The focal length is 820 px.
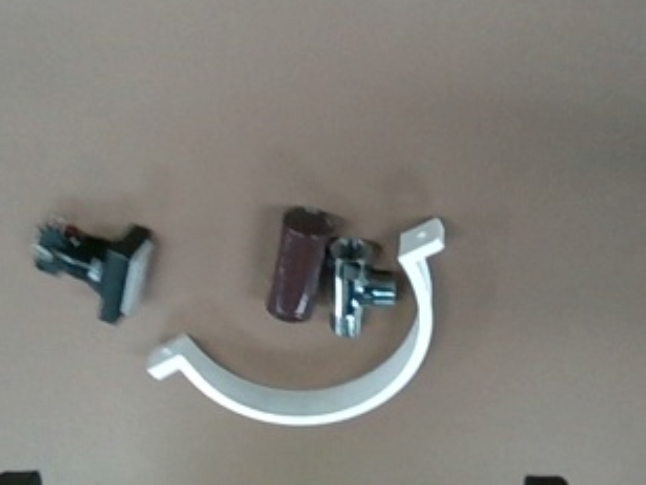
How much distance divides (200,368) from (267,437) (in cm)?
8.1

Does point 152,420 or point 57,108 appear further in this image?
point 152,420

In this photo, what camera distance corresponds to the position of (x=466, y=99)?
42.4cm

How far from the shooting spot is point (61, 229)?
469 millimetres

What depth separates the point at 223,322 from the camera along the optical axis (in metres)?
0.506

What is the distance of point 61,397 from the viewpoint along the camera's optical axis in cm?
54.6

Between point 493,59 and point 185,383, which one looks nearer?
point 493,59

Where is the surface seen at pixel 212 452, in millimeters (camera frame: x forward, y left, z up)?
(564, 75, -144)

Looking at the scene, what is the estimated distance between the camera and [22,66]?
427 millimetres

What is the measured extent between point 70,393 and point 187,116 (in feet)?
0.721

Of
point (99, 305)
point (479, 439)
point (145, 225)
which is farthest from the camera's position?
point (479, 439)

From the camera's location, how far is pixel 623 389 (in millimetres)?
518

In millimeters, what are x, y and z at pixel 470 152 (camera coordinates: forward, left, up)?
(440, -80, 49)

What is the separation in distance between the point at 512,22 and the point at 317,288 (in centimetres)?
18.1

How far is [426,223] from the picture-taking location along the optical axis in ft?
1.508

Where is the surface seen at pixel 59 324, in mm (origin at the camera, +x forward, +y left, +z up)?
(514, 165, -51)

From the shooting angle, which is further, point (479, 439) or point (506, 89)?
point (479, 439)

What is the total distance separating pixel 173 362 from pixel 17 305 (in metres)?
0.104

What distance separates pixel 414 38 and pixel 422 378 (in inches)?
8.74

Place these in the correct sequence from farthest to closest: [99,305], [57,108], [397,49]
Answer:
[99,305] > [57,108] > [397,49]

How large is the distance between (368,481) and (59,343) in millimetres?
229

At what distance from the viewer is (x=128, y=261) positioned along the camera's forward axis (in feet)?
1.493

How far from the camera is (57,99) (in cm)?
43.6
